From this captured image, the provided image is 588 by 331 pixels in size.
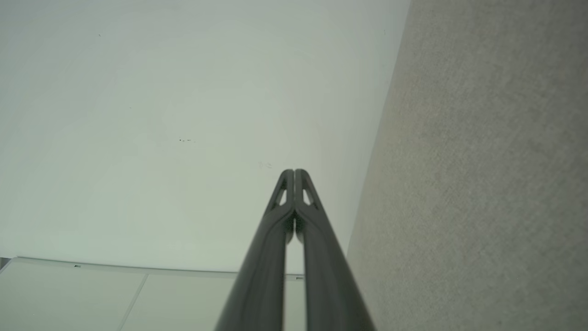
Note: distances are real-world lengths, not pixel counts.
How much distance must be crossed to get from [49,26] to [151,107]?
26.5 centimetres

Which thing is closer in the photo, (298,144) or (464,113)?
(464,113)

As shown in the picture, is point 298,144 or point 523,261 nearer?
point 523,261

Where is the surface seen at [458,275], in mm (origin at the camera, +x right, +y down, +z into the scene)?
(135, 92, 177)

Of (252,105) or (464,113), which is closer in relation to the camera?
(464,113)

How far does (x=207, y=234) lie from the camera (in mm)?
756

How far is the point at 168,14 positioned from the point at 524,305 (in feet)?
2.146

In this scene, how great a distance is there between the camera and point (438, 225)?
0.655 feet

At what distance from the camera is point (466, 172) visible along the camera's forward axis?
169 millimetres

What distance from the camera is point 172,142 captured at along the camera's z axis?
587mm

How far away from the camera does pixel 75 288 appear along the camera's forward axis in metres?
0.739

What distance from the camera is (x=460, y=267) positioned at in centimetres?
17.6

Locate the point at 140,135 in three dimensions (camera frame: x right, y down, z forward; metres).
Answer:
(-0.398, -0.071, 0.575)

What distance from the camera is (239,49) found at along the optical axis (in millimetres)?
500

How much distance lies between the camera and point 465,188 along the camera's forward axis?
0.557ft

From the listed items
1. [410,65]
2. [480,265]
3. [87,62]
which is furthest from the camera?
[87,62]

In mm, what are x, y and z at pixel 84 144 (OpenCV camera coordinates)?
(-563, -49, 585)

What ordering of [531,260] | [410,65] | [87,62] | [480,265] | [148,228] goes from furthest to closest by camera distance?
1. [148,228]
2. [87,62]
3. [410,65]
4. [480,265]
5. [531,260]

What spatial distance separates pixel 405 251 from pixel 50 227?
1.102 metres

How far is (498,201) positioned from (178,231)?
2.713 feet

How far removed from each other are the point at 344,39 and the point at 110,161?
684mm

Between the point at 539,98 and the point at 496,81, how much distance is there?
3.2 cm

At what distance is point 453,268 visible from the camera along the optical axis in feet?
0.601
